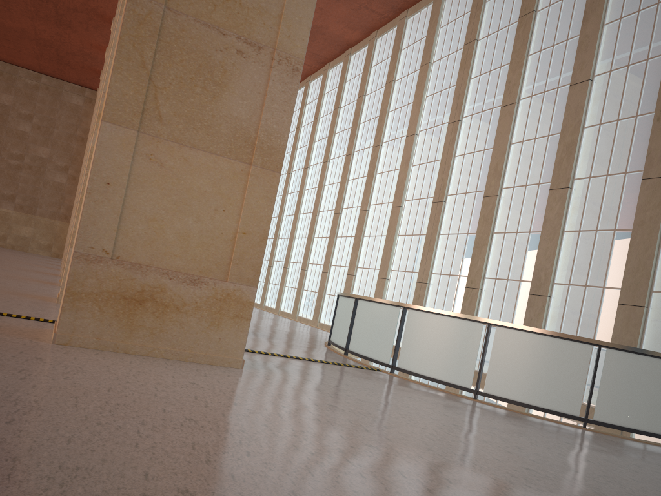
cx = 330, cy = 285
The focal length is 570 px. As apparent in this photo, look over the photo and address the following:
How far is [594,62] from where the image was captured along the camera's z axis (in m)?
18.1

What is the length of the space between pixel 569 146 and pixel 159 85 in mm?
13904

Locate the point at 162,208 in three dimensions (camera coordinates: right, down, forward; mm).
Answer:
(-2750, -1262, 9342)

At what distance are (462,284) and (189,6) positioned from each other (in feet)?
50.5

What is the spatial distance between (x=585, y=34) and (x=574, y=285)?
328 inches

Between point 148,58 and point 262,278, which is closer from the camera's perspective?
point 148,58

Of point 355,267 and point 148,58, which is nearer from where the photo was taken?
point 148,58

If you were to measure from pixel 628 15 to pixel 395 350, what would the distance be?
1278cm

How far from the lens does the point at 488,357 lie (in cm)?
1998

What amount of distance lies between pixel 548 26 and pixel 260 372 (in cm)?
1752

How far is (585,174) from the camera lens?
58.2 ft

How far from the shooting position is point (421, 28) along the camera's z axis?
94.6 ft

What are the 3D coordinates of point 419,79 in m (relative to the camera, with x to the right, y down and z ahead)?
(4.33, -9.99, 27.67)

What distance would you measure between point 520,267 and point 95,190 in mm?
14651

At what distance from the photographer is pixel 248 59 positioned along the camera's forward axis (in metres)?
9.79

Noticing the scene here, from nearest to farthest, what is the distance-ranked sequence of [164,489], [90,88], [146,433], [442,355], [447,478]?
[164,489]
[146,433]
[447,478]
[442,355]
[90,88]

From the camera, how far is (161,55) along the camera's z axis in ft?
30.1

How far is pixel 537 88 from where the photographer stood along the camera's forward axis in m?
20.4

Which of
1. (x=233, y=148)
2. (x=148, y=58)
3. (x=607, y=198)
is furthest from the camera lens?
(x=607, y=198)

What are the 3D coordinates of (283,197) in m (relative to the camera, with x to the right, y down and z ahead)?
(-3.52, -6.54, 42.42)

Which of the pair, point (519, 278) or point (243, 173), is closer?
point (243, 173)

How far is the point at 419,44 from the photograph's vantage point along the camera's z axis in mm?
28700

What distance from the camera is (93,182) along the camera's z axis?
885cm
